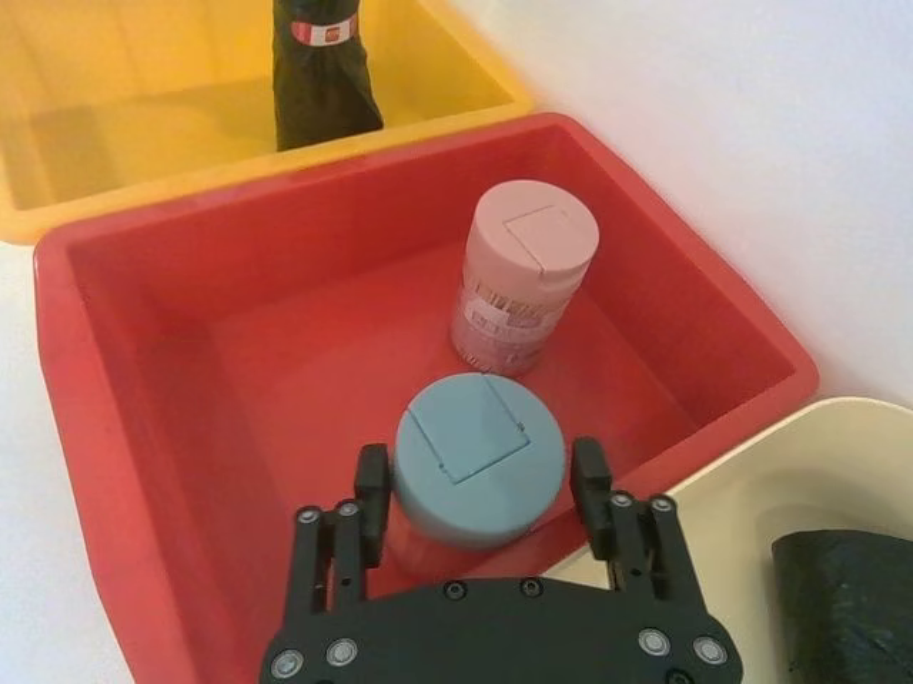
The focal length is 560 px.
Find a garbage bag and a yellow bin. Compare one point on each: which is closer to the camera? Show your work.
Garbage bag: at (321, 79), depth ≈ 26.5 cm
Yellow bin: at (137, 103), depth ≈ 32.8 cm
Compare the depths: 26.5 < 32.8
Closer to the camera: garbage bag
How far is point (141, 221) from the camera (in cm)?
20.0
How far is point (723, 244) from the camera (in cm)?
25.0
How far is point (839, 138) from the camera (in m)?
0.20
